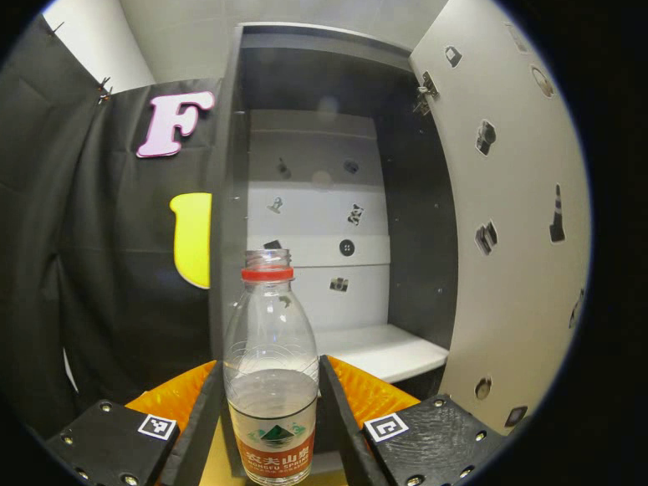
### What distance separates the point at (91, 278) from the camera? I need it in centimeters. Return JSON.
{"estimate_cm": 66.6}

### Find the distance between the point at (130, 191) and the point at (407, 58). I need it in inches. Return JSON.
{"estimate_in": 38.5}

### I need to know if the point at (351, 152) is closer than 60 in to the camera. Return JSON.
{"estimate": true}

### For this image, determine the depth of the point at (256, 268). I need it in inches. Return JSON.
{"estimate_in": 5.4}

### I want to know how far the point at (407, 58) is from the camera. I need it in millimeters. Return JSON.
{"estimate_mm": 413}

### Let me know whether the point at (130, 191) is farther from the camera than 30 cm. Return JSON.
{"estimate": true}

